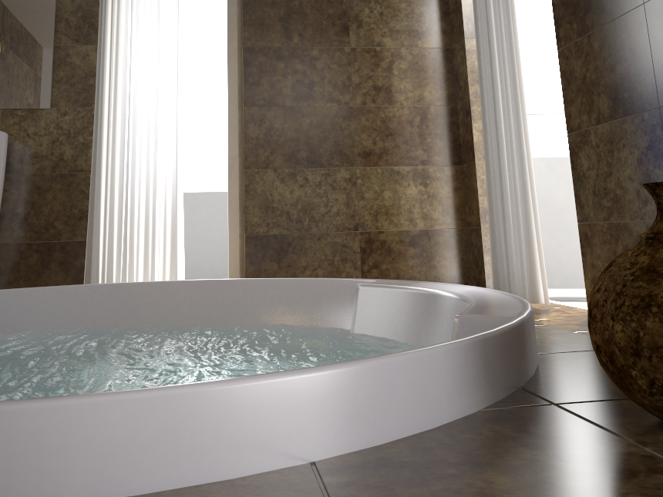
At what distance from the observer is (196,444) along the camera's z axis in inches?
26.7

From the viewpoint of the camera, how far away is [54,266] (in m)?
3.55

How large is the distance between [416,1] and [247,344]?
279 cm

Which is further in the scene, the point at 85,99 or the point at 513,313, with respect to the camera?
the point at 85,99

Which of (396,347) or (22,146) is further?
(22,146)

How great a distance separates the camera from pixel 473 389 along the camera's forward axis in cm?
91

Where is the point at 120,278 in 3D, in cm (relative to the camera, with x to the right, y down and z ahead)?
(-110, 15, 357)

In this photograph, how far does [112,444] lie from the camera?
0.65 m

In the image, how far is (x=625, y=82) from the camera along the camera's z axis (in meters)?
2.31

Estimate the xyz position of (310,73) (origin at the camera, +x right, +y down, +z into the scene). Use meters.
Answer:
(-0.12, -1.00, 3.76)

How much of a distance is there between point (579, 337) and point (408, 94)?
8.64 ft

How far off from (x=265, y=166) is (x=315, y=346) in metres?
2.11

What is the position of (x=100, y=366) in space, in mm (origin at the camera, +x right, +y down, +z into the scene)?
(-496, 245, 1516)

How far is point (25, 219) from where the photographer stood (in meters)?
3.52

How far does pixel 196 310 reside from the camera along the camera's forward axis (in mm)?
2270

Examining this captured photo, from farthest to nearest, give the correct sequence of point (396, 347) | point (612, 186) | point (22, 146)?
point (22, 146)
point (612, 186)
point (396, 347)

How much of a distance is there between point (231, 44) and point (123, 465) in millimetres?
3436

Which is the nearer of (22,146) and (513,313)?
(513,313)

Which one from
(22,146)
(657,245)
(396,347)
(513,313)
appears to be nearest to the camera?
(657,245)

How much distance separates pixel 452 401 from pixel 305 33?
3.22m

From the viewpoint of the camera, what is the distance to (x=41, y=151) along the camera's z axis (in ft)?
11.5

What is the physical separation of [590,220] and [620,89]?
1.77 ft

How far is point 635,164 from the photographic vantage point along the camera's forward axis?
2320 mm
